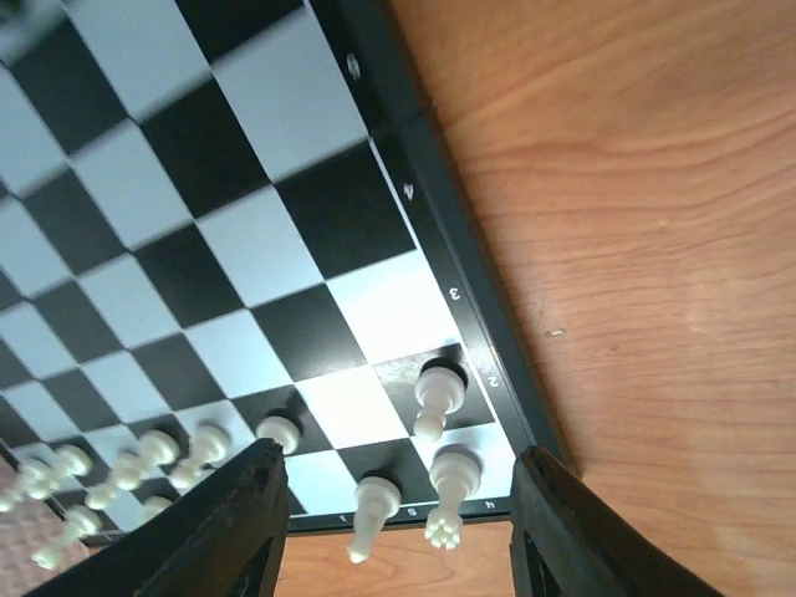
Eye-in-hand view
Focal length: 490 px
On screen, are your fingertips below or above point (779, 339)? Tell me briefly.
The fingertips appear below point (779, 339) in the photo.
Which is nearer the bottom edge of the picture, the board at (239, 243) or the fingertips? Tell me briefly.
The fingertips are closer to the bottom edge than the board at (239, 243).
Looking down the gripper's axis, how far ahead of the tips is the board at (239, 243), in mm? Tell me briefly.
The axial distance from the jaws to the board at (239, 243) is 70 millimeters.
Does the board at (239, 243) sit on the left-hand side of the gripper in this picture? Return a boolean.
true
